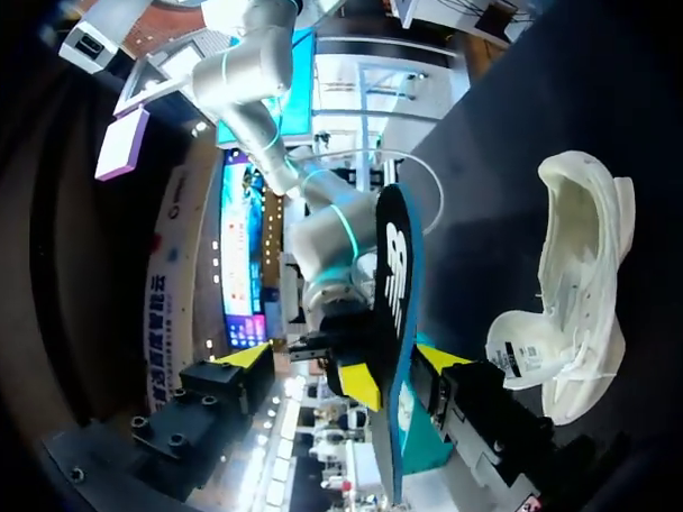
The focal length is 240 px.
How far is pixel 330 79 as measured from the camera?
2848 millimetres

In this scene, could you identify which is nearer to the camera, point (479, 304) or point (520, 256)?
point (520, 256)

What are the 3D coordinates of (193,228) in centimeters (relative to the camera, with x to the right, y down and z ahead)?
(-314.0, -58.8, 433.9)

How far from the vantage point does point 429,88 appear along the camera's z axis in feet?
6.475

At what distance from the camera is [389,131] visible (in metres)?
3.700

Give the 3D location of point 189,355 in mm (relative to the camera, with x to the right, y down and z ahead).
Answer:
(-3281, 2134, 4031)

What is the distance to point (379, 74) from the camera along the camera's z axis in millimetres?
2286

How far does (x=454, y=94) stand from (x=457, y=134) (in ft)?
5.124

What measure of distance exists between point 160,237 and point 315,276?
18.013 feet

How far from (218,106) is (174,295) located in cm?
516.0

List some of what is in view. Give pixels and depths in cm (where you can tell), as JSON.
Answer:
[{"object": "insole", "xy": [391, 307], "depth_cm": 12.6}, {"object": "shoe", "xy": [573, 286]}]

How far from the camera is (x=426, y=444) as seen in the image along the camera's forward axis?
395 mm

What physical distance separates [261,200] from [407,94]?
171.32 inches

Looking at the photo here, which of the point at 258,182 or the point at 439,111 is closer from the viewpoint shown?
the point at 439,111

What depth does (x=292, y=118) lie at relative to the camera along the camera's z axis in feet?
4.379

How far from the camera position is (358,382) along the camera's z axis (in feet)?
0.505

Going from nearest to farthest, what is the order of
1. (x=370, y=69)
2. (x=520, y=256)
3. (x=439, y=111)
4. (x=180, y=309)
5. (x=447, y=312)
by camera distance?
(x=520, y=256), (x=447, y=312), (x=439, y=111), (x=370, y=69), (x=180, y=309)

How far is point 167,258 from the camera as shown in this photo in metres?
4.155
